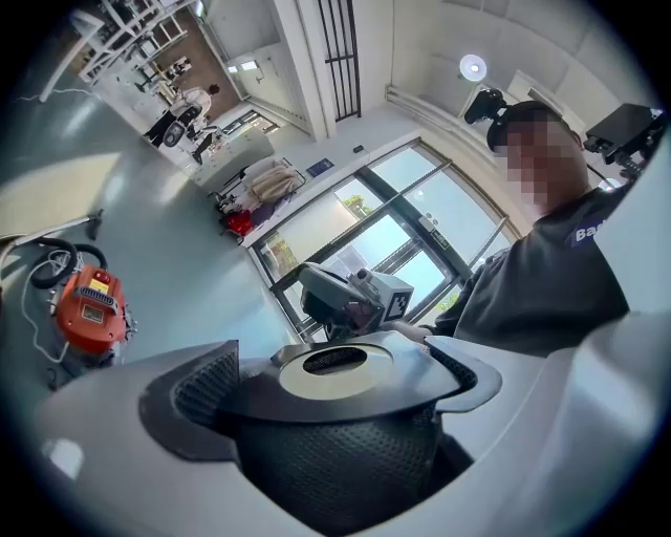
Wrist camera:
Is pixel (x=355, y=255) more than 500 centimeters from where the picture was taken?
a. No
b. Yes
a
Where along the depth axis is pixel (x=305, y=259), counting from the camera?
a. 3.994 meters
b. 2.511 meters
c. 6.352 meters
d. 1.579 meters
b
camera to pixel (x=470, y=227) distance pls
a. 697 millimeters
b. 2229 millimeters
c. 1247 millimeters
b
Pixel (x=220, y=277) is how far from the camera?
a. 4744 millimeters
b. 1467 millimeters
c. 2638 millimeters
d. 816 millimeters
b
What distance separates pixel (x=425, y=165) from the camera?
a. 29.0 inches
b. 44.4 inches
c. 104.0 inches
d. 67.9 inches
c
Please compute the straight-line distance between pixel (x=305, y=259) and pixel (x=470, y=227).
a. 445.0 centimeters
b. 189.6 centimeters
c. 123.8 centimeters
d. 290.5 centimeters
d
